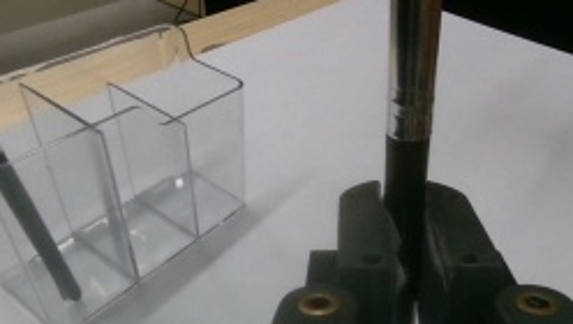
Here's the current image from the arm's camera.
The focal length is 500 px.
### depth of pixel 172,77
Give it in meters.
0.296 meters

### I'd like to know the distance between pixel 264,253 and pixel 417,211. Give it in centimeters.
21.1 centimeters

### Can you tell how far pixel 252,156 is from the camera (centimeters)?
36.4 centimeters

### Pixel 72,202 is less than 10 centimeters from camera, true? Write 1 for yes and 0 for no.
0

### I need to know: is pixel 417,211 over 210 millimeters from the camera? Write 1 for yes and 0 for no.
0

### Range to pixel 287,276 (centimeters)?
27.8 centimeters

